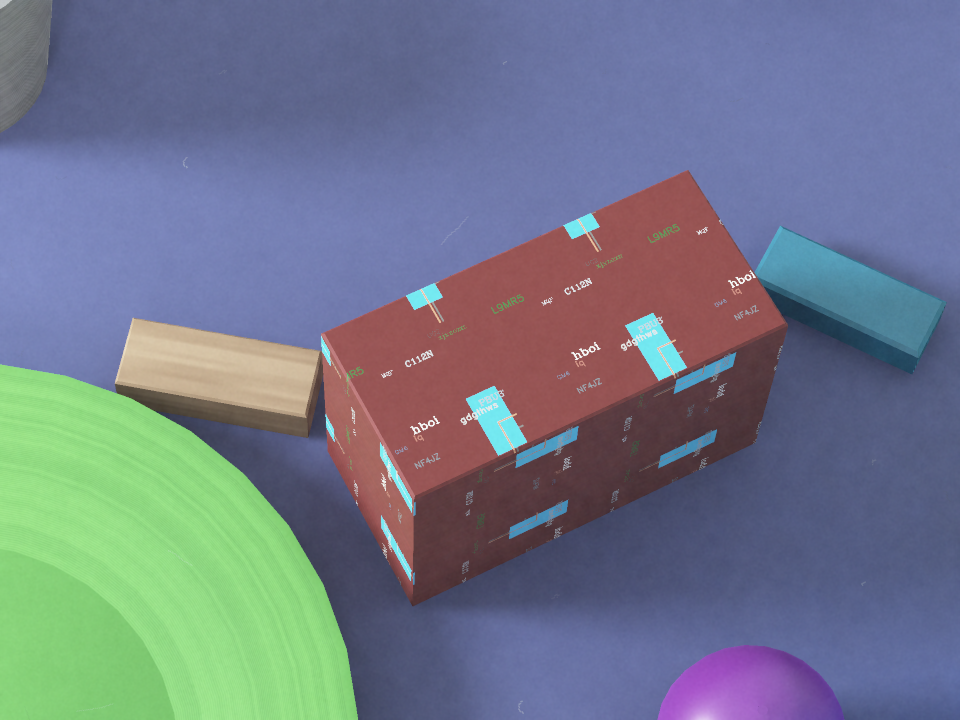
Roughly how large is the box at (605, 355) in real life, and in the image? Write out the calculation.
Physical size ≈ 14.7 cm
Endpoints: (344, 481), (760, 282)
Size in pixels = √((760 − 344)² + (481 − 282)²) = 461 px
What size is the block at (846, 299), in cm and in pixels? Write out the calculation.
Physical size ≈ 6.0 cm
Endpoints: (761, 260), (929, 338)
Size in pixels = √((929 − 761)² + (338 − 260)²) = 185 px
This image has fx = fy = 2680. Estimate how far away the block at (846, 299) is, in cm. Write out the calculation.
Depth = focal length × physical size / size in pixels = 2680 × 6.0 / 185 = 86.9 cm
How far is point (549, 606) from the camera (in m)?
0.835
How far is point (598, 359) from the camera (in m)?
0.780
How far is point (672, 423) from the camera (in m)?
0.809
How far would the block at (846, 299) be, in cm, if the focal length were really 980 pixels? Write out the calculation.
Depth = focal length × physical size / size in pixels = 980 × 6.0 / 185 = 31.8 cm
